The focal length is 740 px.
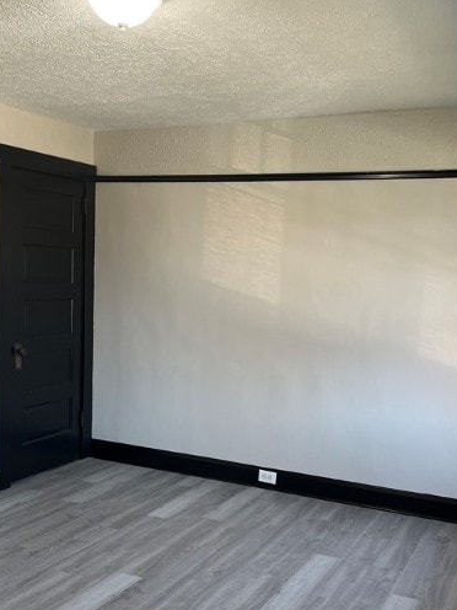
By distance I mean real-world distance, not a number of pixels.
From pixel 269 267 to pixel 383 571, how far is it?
7.01 ft

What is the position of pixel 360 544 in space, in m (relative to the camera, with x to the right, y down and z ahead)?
(0.75, 1.36, 4.14)

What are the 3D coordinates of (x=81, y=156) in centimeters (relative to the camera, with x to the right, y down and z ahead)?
(-107, -108, 550)

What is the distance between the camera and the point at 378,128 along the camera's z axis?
15.4 ft

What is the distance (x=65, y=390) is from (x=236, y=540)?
6.50 feet

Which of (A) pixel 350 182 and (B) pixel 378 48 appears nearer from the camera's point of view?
(B) pixel 378 48

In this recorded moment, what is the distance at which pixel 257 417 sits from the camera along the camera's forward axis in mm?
5126

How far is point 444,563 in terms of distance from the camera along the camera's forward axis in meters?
3.89

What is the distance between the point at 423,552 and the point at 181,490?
171 cm

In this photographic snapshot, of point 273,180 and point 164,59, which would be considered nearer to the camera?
point 164,59

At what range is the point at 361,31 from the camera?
10.3ft

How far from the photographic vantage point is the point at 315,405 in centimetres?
493

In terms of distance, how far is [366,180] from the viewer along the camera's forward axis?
474 centimetres

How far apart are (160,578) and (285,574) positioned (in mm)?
638

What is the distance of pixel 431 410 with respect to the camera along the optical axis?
181 inches

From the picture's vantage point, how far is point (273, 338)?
505 cm

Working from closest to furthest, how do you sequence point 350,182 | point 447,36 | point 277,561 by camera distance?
point 447,36, point 277,561, point 350,182

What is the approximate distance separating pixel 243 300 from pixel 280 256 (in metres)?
0.41

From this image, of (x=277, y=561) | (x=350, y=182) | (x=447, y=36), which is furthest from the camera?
(x=350, y=182)

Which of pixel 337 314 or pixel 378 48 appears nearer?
pixel 378 48

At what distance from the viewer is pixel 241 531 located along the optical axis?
4.26m

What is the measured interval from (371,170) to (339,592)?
256 centimetres

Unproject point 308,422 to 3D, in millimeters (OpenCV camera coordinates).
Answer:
(542, 791, 4950)
